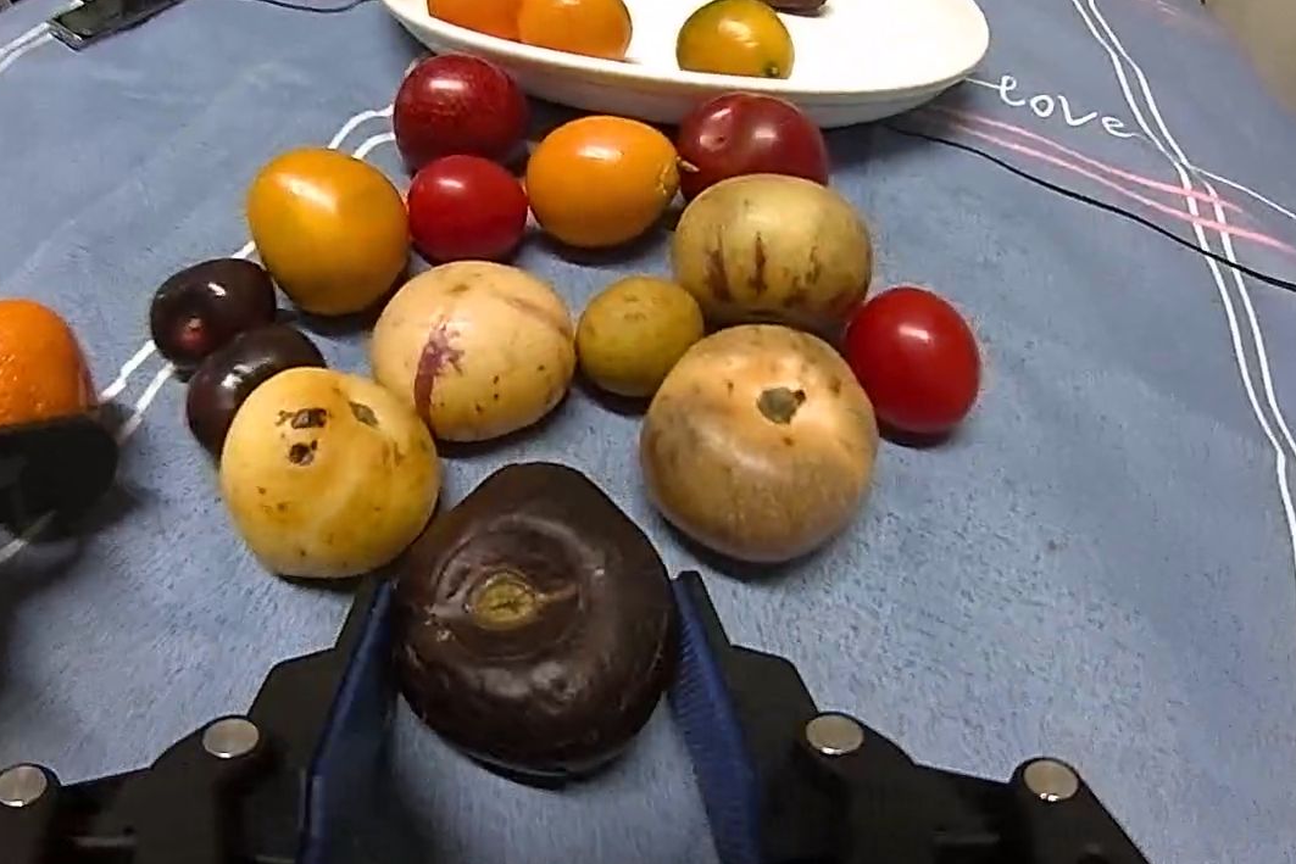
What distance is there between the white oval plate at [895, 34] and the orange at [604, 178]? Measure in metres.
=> It comes to 0.20 metres.
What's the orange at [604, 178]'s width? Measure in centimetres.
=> About 4 centimetres, judging by the image.
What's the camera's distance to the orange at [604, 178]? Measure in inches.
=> Somewhere near 7 inches.
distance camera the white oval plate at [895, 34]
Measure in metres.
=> That's 0.27 metres.
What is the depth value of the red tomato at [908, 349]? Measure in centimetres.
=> It's 14 centimetres away.
